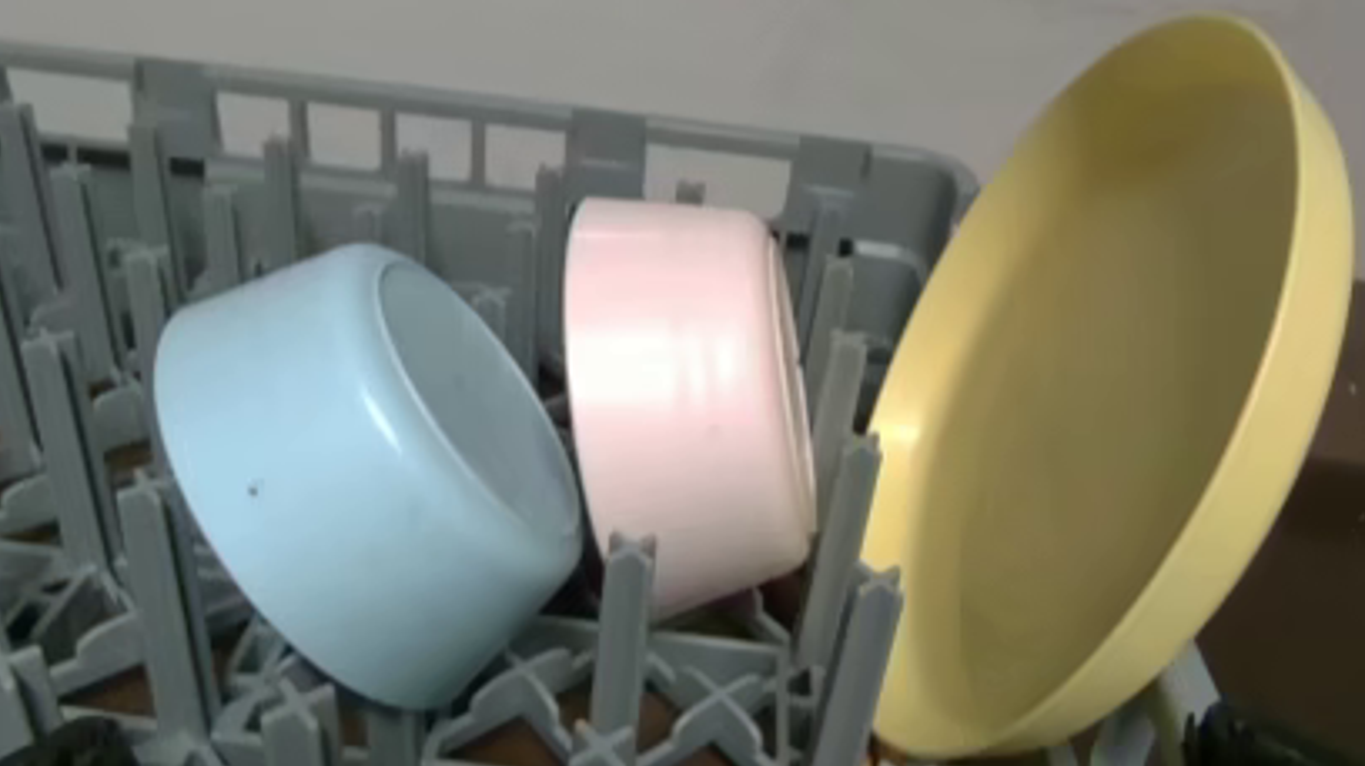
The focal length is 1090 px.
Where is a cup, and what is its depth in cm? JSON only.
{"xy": [359, 436], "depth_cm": 22.5}
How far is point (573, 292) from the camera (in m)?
0.262
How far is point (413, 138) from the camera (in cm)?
51.4
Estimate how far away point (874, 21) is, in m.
0.563
